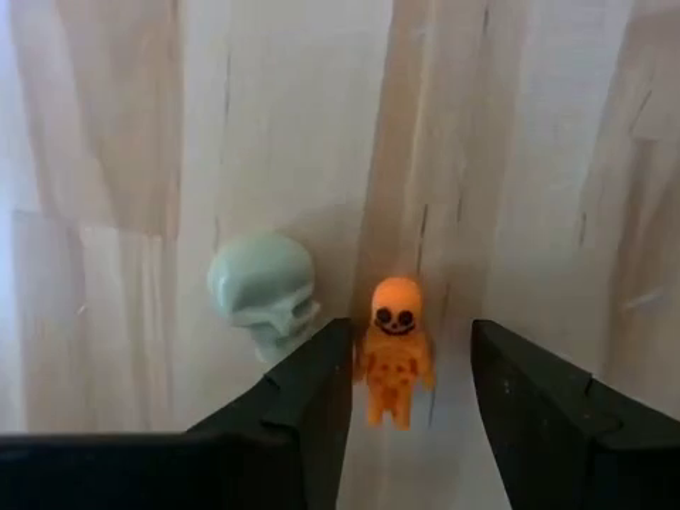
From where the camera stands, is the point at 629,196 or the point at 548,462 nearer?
the point at 548,462

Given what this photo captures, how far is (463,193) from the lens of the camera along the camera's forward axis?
0.321ft

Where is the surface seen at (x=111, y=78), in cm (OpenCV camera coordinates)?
(-5.0, -3.9, 10.5)

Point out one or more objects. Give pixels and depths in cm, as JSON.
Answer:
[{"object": "pale skull", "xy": [264, 288], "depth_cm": 9.9}]

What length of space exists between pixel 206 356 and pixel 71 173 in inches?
2.13

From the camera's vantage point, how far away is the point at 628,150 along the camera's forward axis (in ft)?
0.295

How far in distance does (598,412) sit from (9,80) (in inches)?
5.34

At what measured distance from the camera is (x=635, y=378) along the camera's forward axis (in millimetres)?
102

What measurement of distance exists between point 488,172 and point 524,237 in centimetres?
1.7

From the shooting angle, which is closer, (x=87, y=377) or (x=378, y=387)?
(x=378, y=387)

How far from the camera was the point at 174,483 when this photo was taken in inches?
1.44

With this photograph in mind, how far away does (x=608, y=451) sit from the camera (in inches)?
2.10

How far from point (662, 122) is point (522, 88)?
29mm

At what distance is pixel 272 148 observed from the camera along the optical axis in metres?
0.103

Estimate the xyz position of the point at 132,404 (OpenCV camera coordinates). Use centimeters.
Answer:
(-5.6, 4.0, 12.7)

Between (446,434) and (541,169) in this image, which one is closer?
(541,169)

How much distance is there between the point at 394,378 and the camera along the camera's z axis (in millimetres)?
104

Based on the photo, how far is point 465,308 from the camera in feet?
0.343
